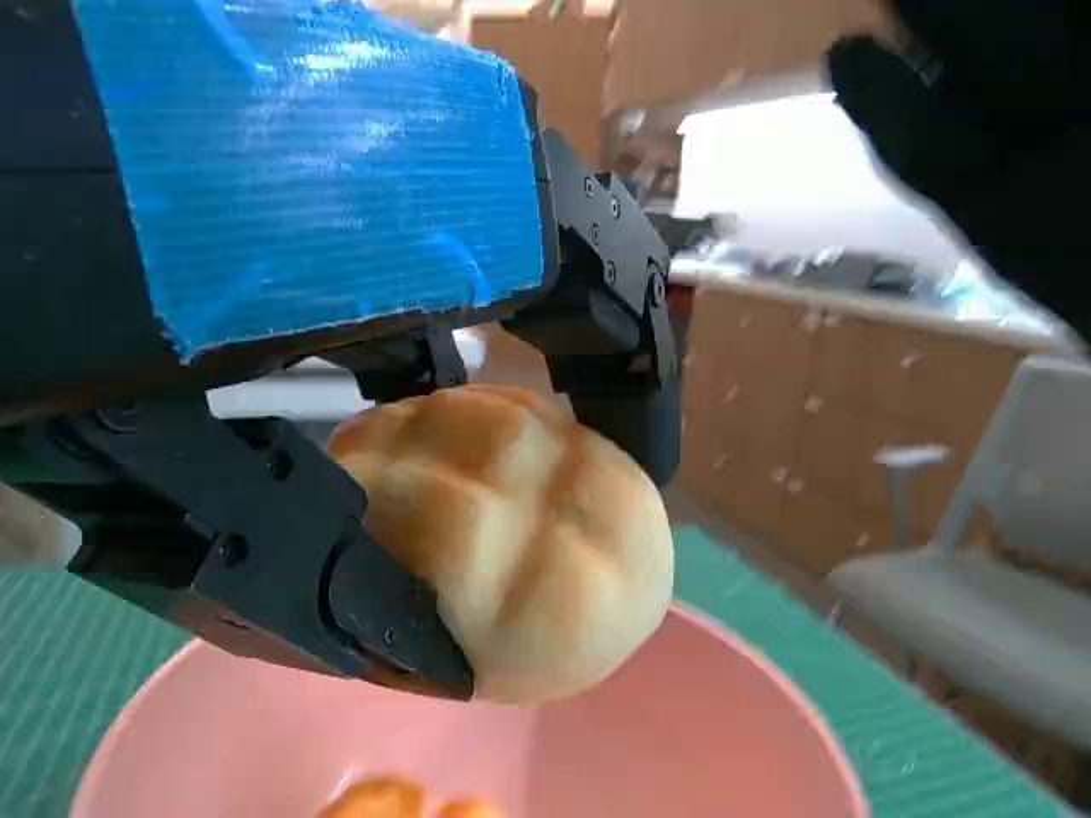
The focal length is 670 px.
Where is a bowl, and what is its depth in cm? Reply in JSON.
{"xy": [682, 742], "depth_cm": 23.6}
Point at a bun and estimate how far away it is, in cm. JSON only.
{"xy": [520, 537], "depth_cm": 12.2}
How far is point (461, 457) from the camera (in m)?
0.127
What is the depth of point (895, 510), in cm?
124.7
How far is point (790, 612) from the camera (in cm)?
45.4
